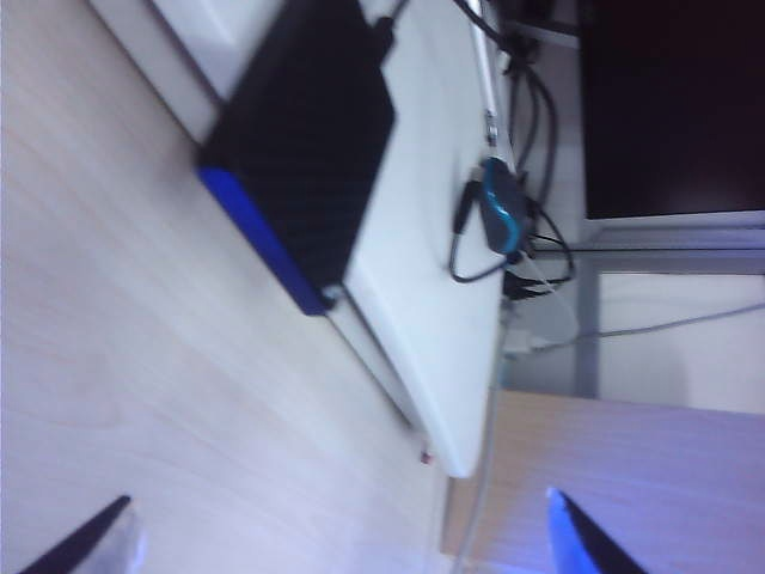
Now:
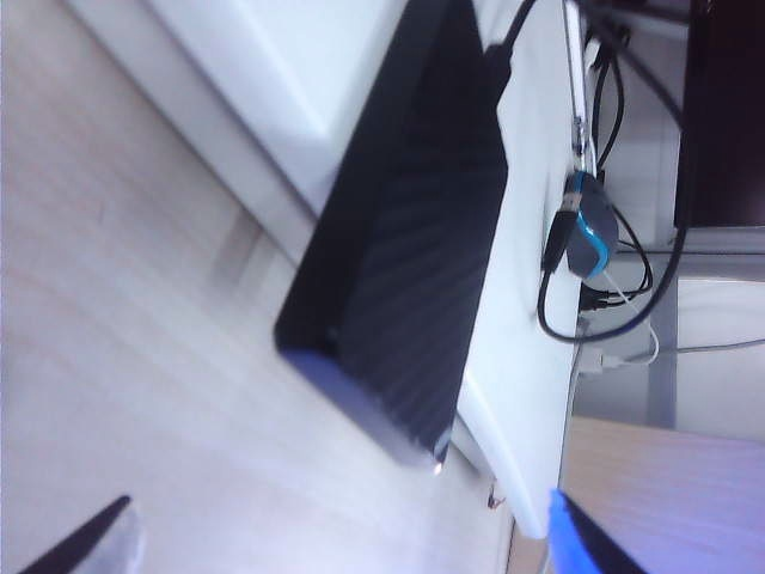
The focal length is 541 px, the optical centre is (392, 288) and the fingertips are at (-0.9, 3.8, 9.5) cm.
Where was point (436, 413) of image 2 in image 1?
[326, 268]
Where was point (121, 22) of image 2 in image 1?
out of view
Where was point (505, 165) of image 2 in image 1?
[390, 109]
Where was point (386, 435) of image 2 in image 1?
[282, 266]
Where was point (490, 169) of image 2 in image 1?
[377, 108]
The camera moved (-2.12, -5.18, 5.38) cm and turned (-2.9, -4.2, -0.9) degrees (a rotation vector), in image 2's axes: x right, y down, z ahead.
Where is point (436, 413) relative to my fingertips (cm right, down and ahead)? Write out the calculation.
Match in image 1: (326, 268)
Lens distortion: small
Corrected for the turn = (326, 268) rotated by (2.9, 4.2, 0.9) degrees = (366, 240)
Shift in y = 240 - 413 = -173 px
Pixels from centre = 240 - 288 = -48 px
Depth = (focal length * move down - pixels from centre * move ahead) / shift = (541 * (-5.18) - (-48) * 5.38) / (-173) = (-2802.38 - (-258.24)) / (-173) = -2544.14 / (-173) = 14.7 cm
Right of the camera = (x - centre x) * depth / focal length = (436 - 392) * 14.7 / 541 = 1.2 cm
Down from the camera = (y - centre y) * depth / focal length = (413 - 288) * 14.7 / 541 = 3.4 cm
Offset = (right, down, depth) - fingertips = (1.2, 3.4, 14.7) - (-0.9, 3.8, 9.5) = (2.1, -0.4, 5.2) cm
Is that point where the fingertips would close? no
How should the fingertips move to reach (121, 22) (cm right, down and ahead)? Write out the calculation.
Match in image 1: out of view, so can't triangulate
Depth by eye ≈ 11.8 cm
Right of the camera = (x - centre x) * depth / focal length = (121 - 392) * 11.8 / 541 = -5.9 cm
Down from the camera = (y - centre y) * depth / focal length = (22 - 288) * 11.8 / 541 = -5.8 cm
Offset = (right, down, depth) - fingertips = (-5.9, -5.8, 11.8) - (-0.9, 3.8, 9.5) = (-5.0, -9.6, 2.3) cm
Is that point where the fingertips would close? no
